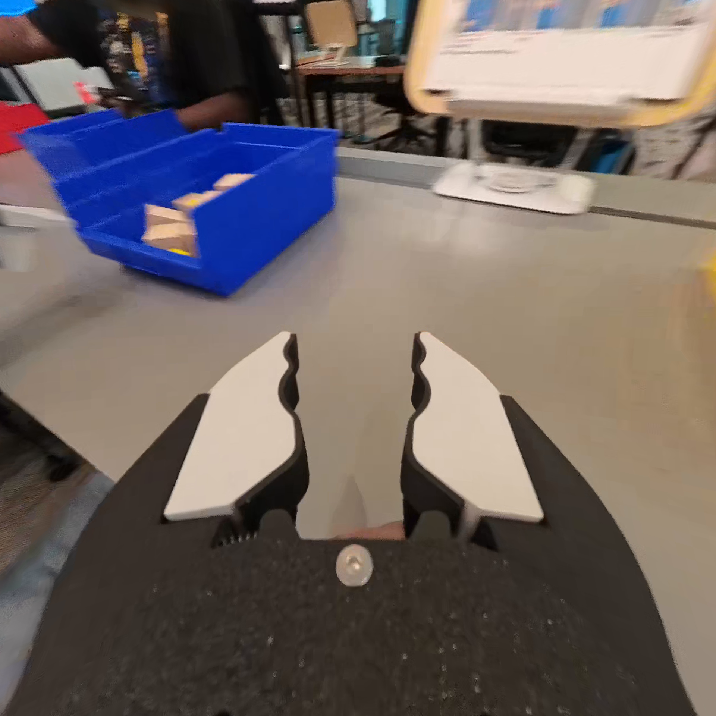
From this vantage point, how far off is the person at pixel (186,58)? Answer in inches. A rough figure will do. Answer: 37 in.
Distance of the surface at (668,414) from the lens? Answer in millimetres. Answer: 220 mm.
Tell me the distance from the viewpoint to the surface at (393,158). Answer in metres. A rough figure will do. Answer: 0.65 m.
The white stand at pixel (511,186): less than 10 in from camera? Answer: No.
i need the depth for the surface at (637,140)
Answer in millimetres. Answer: 1666 mm.
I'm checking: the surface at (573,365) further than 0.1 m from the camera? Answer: Yes.
